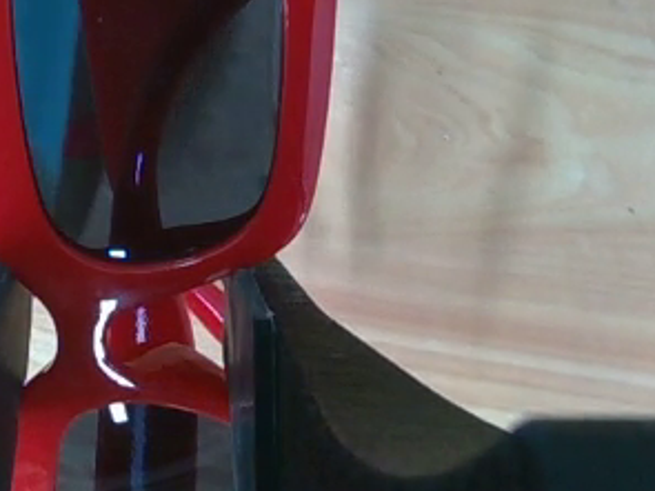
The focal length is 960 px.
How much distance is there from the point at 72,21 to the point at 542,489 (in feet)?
0.274

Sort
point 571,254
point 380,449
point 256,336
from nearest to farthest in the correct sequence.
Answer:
point 380,449
point 256,336
point 571,254

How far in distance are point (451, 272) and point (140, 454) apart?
0.360 feet

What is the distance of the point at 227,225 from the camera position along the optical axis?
122 millimetres

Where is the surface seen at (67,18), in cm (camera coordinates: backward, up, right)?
(-10.4, 2.6, -3.0)

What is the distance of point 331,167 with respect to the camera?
228 mm

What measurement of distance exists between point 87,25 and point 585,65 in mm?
127

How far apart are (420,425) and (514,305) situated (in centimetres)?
15.8

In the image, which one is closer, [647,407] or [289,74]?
[289,74]

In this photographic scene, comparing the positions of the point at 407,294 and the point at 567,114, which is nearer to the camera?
the point at 567,114

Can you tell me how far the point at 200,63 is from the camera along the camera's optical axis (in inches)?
4.36

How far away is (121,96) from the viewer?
4.41 inches

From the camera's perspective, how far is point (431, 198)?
22.6cm

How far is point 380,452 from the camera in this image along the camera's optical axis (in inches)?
2.75

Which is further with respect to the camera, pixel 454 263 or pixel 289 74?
pixel 454 263

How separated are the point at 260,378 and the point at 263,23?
0.040 metres

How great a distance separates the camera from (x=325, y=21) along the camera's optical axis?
11.0 cm

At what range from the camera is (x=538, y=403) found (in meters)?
0.245

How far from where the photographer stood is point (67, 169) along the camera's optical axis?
11.4cm

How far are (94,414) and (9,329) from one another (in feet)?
0.071

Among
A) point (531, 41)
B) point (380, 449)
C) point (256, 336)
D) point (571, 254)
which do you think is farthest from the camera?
point (571, 254)

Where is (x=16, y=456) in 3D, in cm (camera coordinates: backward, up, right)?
(-13.7, -3.1, -4.5)

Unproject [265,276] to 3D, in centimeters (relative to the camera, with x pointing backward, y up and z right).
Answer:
(-12.3, -0.4, -0.8)
